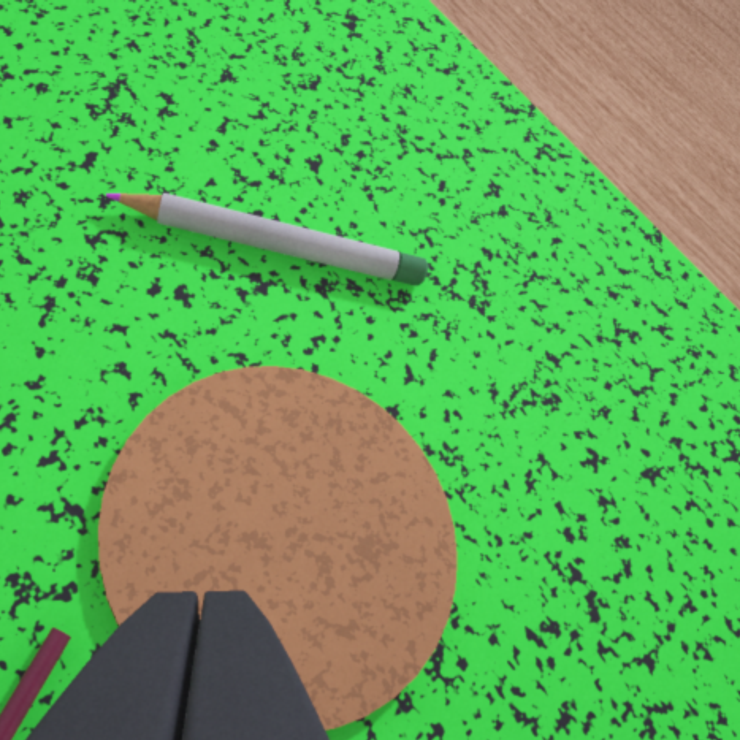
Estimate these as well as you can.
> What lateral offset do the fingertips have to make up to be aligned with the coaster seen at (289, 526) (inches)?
Right: 0.7 inches
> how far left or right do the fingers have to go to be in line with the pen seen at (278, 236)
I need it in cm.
Right: 1.6 centimeters
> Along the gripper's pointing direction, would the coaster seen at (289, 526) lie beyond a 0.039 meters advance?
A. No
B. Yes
B. Yes
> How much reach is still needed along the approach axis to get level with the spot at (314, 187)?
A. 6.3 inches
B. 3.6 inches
A. 6.3 inches
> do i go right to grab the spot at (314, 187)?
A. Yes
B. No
A. Yes
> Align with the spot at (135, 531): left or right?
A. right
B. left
B. left
